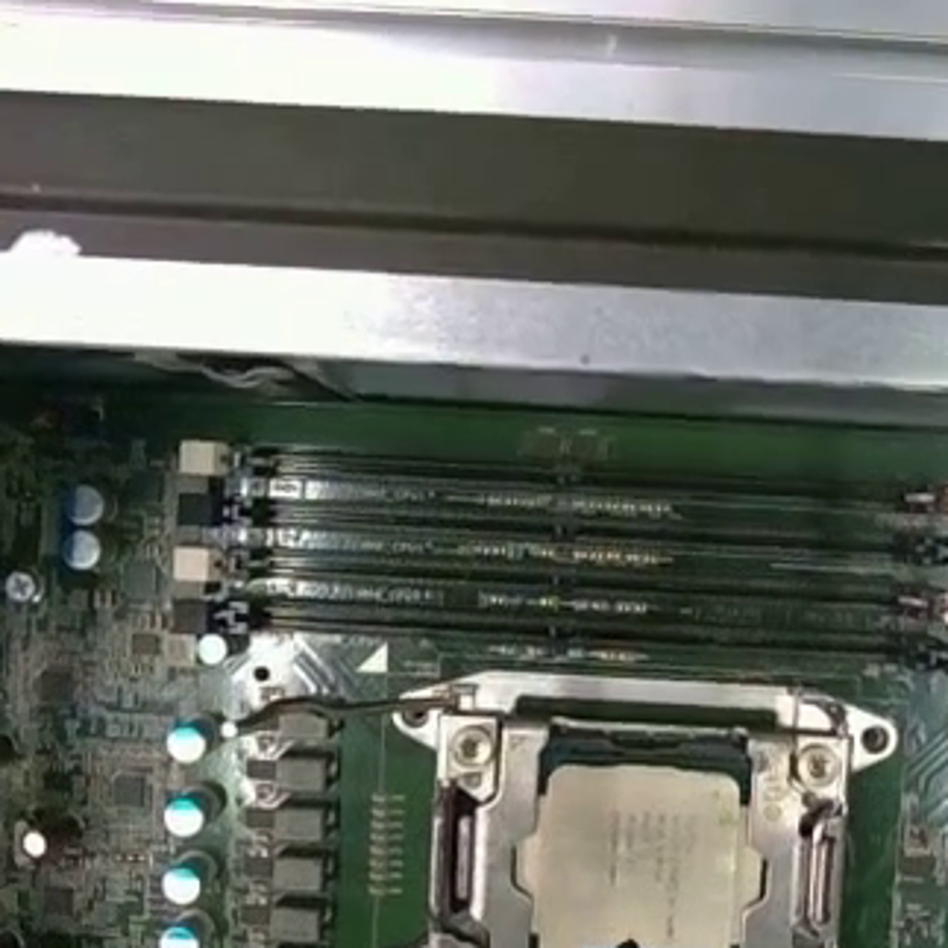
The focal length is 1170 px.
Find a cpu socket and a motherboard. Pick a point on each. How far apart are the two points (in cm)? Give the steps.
Cpu socket: at (670, 817), depth: about 23.4 cm
Motherboard: at (265, 732), depth: about 24.2 cm
Gap in the image plane: about 8.5 cm
Depth gap = 24.2 - 23.4 = 0.8 cm
Straight-line distance = sqrt(gap in the image plane^2 + depth gap^2) = sqrt(8.5^2 + 0.8^2) = 8.5 cm
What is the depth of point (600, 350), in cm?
8.9
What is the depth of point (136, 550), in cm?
24.0
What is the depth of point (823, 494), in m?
0.236
